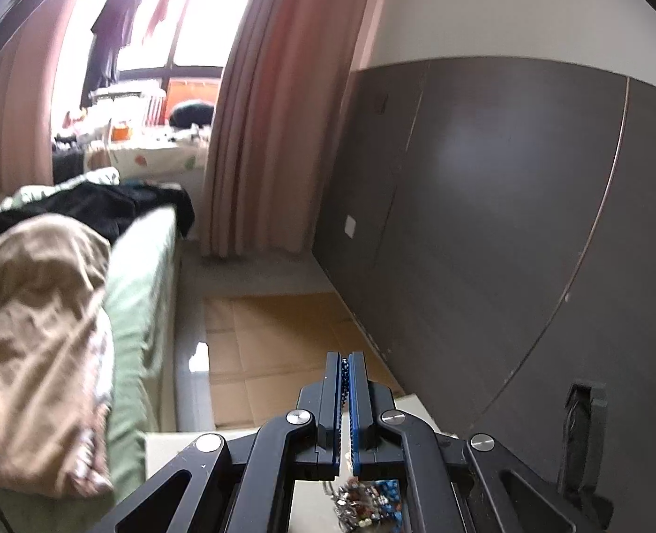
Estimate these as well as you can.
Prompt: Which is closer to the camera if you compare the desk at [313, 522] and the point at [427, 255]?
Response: the desk at [313, 522]

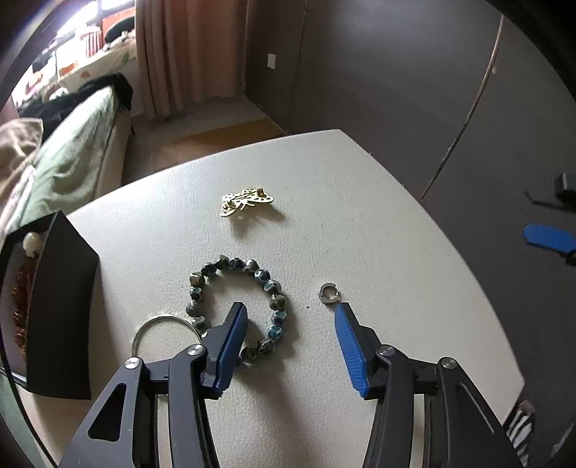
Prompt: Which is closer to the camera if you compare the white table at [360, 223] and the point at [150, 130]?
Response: the white table at [360, 223]

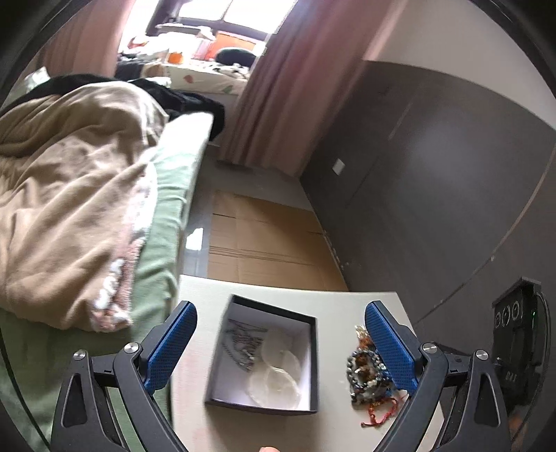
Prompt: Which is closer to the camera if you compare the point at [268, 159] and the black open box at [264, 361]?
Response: the black open box at [264, 361]

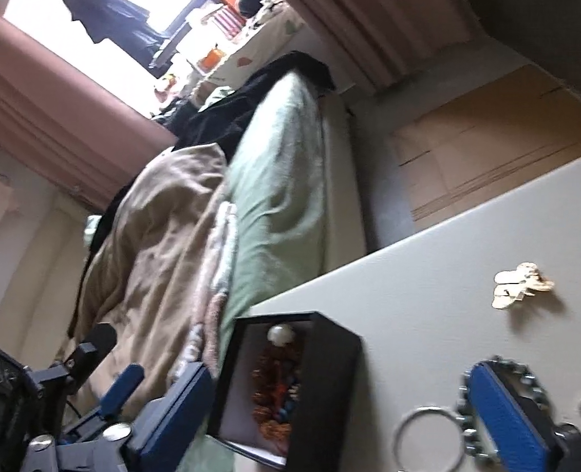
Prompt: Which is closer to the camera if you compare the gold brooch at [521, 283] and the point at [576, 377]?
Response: the point at [576, 377]

